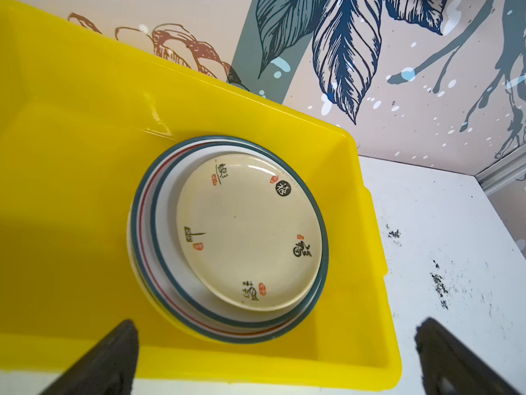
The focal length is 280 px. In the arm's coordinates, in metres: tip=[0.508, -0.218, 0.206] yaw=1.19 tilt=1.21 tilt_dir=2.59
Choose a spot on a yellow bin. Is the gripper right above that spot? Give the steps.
Yellow bin: at (26, 115)
Going straight down, the gripper lands at: (203, 375)
Offset right in the image ~ -0.192 m
Offset up in the image ~ 0.206 m
Image right, in the arm's axes = (cos(yaw), sin(yaw)) = (cos(1.19), sin(1.19)) = (0.372, 0.928)
Image up, in the arm's axes = (-sin(yaw), cos(yaw)) = (-0.928, 0.372)
Move = offset right * image right + offset up * image up = -0.192 * (0.372, 0.928) + 0.206 * (-0.928, 0.372) = (-0.263, -0.102) m
New position = tip + move = (0.508, -0.218) + (-0.263, -0.102) = (0.245, -0.320) m
Distance to move = sqrt((-0.263)**2 + (-0.102)**2) = 0.282 m
Lined up (within 0.02 m)? 0.282 >= 0.02, so no
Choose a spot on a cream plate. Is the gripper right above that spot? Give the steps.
Cream plate: at (248, 224)
Going straight down, the gripper lands at: (203, 375)
Offset right in the image ~ 0.042 m
Offset up in the image ~ 0.131 m
Image right, in the arm's axes = (cos(yaw), sin(yaw)) = (cos(1.19), sin(1.19)) = (0.372, 0.928)
Image up, in the arm's axes = (-sin(yaw), cos(yaw)) = (-0.928, 0.372)
Move = offset right * image right + offset up * image up = 0.042 * (0.372, 0.928) + 0.131 * (-0.928, 0.372) = (-0.106, 0.088) m
New position = tip + move = (0.508, -0.218) + (-0.106, 0.088) = (0.402, -0.130) m
Distance to move = sqrt((-0.106)**2 + 0.088**2) = 0.138 m
Lined up (within 0.02 m)? 0.138 >= 0.02, so no
